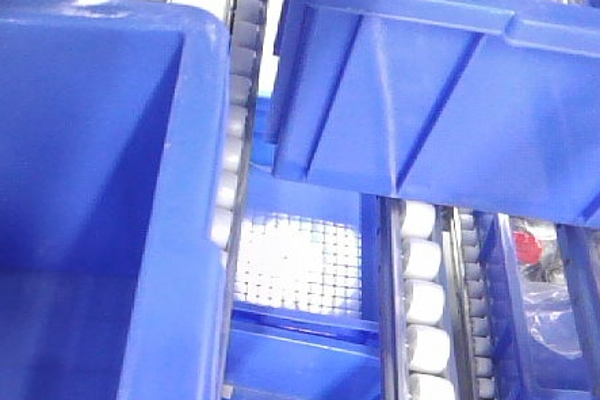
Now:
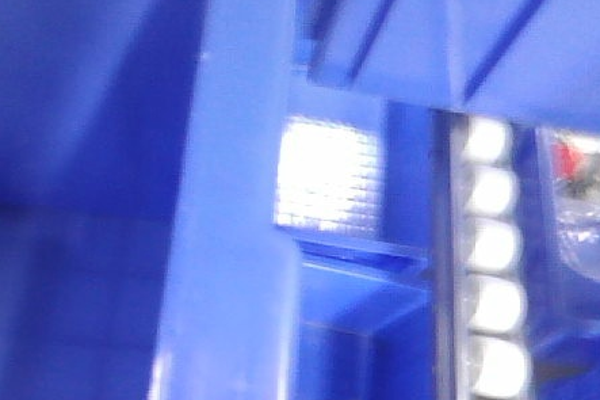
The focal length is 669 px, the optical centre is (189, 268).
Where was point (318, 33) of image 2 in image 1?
[277, 138]
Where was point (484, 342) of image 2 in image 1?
[421, 378]
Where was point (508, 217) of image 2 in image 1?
[442, 280]
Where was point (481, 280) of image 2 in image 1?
[417, 328]
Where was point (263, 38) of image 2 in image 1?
[208, 136]
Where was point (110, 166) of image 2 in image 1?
[112, 236]
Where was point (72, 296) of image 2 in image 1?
[82, 340]
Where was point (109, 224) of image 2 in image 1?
[111, 284]
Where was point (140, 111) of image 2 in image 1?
[134, 193]
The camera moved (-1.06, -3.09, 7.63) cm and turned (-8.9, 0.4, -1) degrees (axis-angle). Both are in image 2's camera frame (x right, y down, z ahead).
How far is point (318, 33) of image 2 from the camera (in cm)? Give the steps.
Match in image 1: (277, 138)
Lens distortion: small
With the camera's turn undone = (277, 138) rotated by (8.9, -0.4, 1) degrees = (279, 28)
Shift in x = 279 - 318 = -39 px
Pixels from centre = 279 - 189 = 90 px
Depth = (focal length * move right - pixels from centre * move ahead) / shift = (669 * (-1.06) - 90 * 7.63) / (-39) = (-709.14 - 686.7) / (-39) = -1395.84 / (-39) = 35.8 cm
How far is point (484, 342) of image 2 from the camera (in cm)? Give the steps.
Match in image 1: (421, 378)
Lens distortion: small
With the camera's turn undone = (421, 378) rotated by (8.9, -0.4, 1) degrees = (412, 277)
Shift in x = 412 - 484 = -72 px
Pixels from centre = 412 - 189 = 223 px
Depth = (focal length * move right - pixels from centre * move ahead) / shift = (669 * (-1.06) - 223 * 7.63) / (-72) = (-709.14 - 1701.49) / (-72) = -2410.63 / (-72) = 33.5 cm
